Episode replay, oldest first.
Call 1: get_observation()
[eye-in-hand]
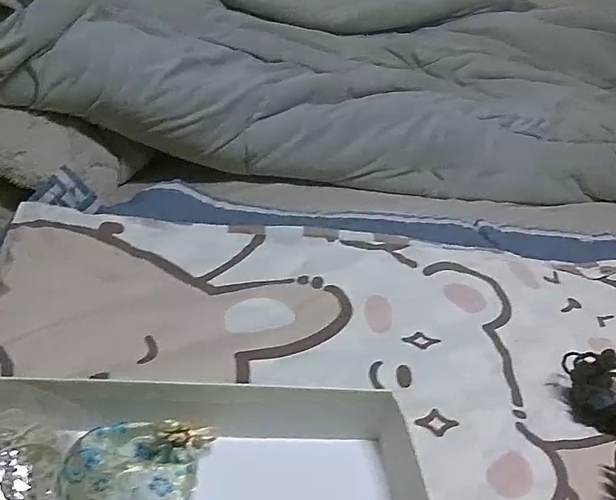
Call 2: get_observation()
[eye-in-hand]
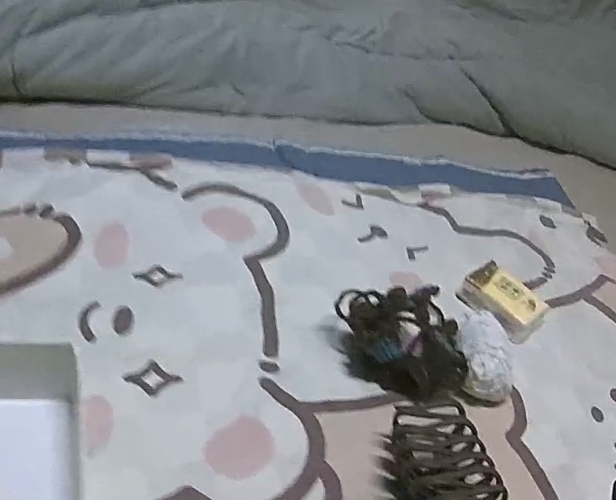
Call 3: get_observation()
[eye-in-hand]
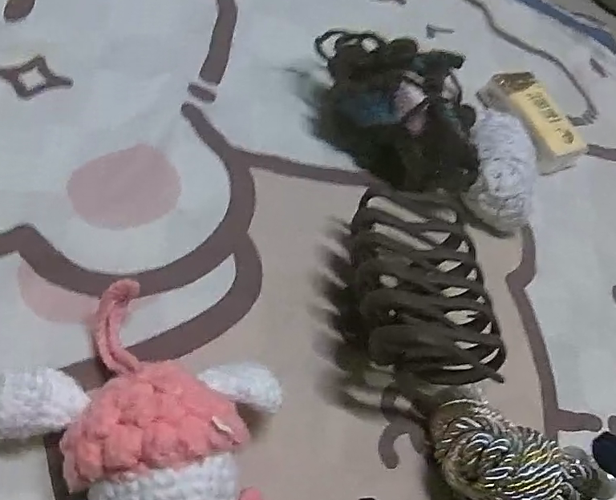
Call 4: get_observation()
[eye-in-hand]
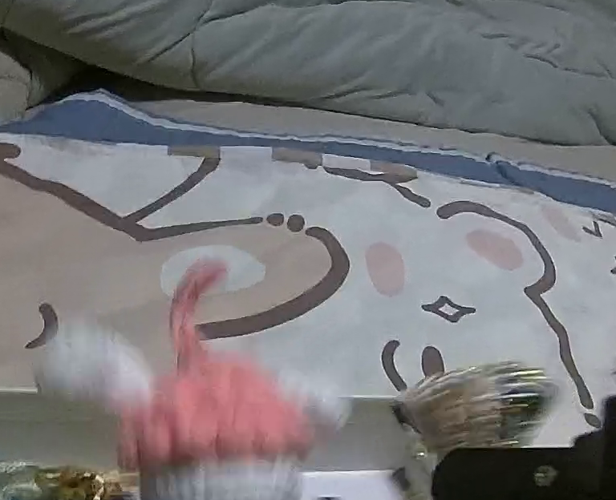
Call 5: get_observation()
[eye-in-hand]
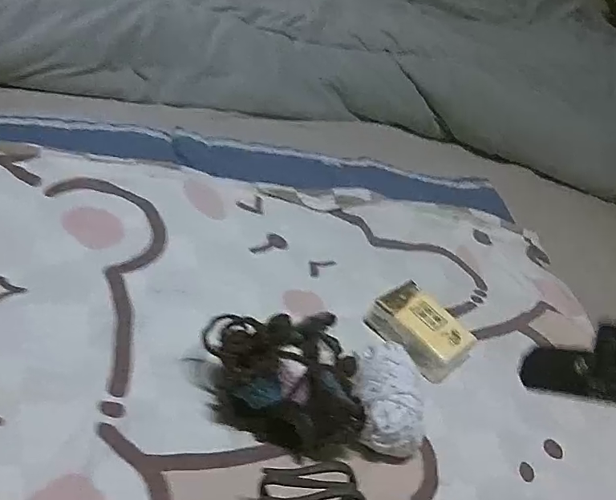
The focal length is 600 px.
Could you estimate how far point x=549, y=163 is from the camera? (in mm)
895 mm.
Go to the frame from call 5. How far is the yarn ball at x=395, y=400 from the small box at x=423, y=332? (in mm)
91 mm.
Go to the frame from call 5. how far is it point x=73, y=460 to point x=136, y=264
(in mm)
161 mm.
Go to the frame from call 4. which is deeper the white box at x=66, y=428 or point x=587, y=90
Point x=587, y=90.
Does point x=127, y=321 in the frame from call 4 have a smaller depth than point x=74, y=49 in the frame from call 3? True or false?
False.
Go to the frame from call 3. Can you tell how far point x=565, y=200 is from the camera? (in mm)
382 mm.
